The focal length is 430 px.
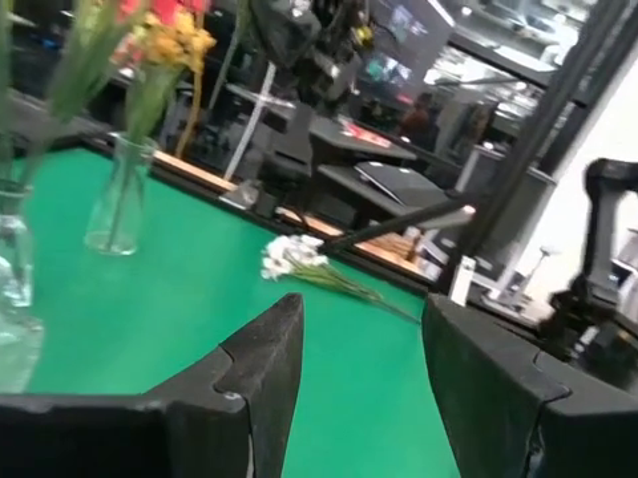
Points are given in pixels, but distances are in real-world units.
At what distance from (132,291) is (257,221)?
34.6 cm

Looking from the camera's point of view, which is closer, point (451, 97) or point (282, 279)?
point (282, 279)

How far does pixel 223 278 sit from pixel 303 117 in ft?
1.12

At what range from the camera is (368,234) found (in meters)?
0.79

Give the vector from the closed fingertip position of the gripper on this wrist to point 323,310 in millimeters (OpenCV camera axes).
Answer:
(-3, 82, 510)

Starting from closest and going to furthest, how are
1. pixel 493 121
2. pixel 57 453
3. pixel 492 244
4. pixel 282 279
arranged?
pixel 57 453 → pixel 282 279 → pixel 492 244 → pixel 493 121

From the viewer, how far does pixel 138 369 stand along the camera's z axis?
0.39 metres

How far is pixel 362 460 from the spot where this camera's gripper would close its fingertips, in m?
0.35

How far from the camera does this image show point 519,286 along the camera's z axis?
252.2 cm

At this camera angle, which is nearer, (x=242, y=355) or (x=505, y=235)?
(x=242, y=355)

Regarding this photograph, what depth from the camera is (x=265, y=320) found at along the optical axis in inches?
3.59

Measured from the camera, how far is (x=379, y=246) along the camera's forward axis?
960 mm

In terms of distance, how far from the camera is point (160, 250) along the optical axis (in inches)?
22.97

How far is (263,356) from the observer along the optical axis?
74 millimetres

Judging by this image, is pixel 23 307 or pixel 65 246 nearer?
pixel 23 307

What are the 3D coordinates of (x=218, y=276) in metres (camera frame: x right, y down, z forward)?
(-0.136, 0.052, 0.583)

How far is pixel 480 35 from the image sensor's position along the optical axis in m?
3.50

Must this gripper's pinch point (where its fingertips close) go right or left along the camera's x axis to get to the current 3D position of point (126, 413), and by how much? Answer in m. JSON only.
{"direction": "left", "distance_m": 0.025}

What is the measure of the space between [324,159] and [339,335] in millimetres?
738

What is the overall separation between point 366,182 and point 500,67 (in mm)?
2955

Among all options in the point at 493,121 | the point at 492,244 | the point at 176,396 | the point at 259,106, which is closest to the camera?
the point at 176,396

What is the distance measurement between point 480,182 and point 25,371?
230.2cm

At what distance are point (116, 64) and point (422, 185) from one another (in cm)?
115.3

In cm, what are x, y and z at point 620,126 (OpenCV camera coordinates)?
(214.8, -80.1, 307.8)

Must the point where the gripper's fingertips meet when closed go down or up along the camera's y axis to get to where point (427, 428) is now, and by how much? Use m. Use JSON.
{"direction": "down", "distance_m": 0.192}

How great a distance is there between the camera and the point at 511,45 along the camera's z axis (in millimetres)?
3472

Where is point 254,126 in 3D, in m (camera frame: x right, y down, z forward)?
(-0.190, -0.329, 1.268)
